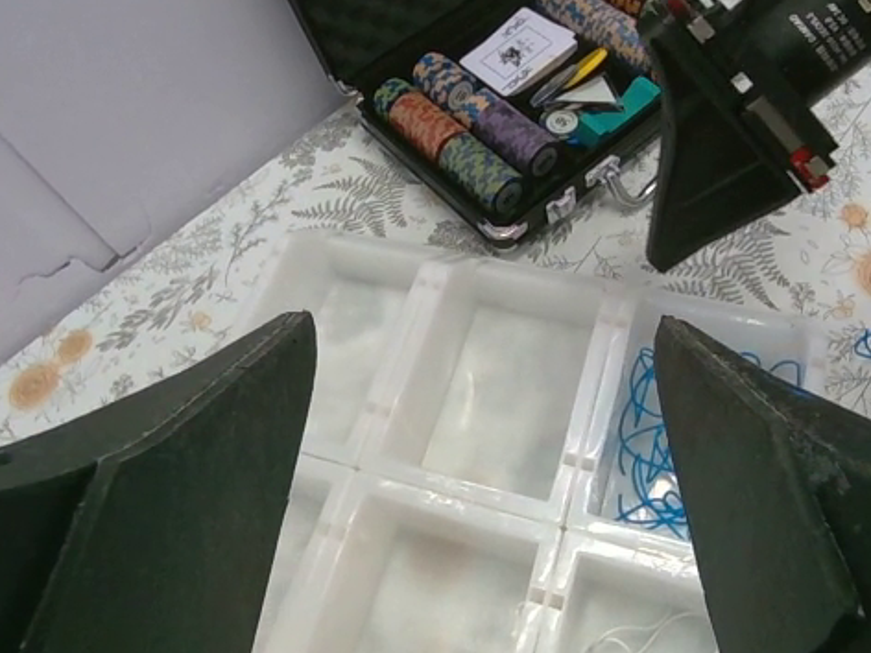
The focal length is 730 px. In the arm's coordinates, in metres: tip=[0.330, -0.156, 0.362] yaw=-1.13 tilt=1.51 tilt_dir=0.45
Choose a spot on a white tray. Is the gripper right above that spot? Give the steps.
White tray: pixel (471, 576)
Where the gripper would land: (561, 588)
Gap right in the picture ≈ -0.058 m
Gap up in the picture ≈ 0.022 m
Picture right, in the arm's axes = (cos(yaw), sin(yaw)) = (cos(-1.13), sin(-1.13)) = (0.427, -0.904)
Picture up, in the arm's axes = (-sin(yaw), cos(yaw)) = (0.904, 0.427)
Move = gap right · picture right + gap up · picture up = -0.058 · (0.427, -0.904) + 0.022 · (0.904, 0.427) = (-0.005, 0.062) m
Goal = tip + move = (0.330, -0.156) + (-0.005, 0.062) = (0.325, -0.094) m
Length of the move = √((-0.005)² + 0.062²) = 0.062 m
Lined up (within 0.02 m)? 0.062 ≥ 0.02, so no
